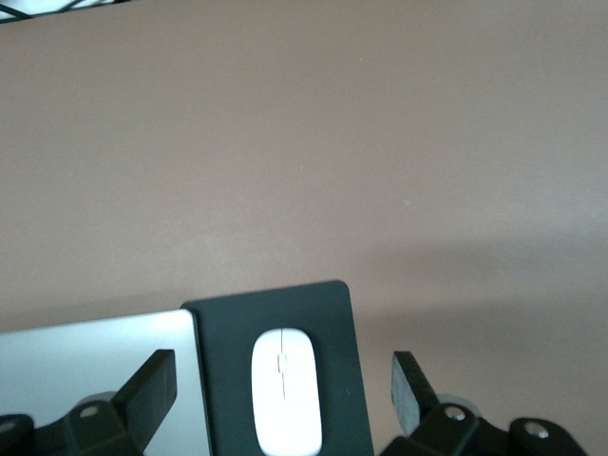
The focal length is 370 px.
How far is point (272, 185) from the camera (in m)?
0.351
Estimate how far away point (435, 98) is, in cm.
34.2
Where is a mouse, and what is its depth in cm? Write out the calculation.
Pixel: (283, 368)
Opposite edges: (251, 395), (318, 390)
Size in the image = √((318 − 251)² + (395 − 390)²) = 67 px
Actual size ≈ 5.9 cm
Distance from the camera = focal length × actual size ÷ size in the image = 370 × 5.9 ÷ 67 = 32.6 cm
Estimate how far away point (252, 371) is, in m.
0.330
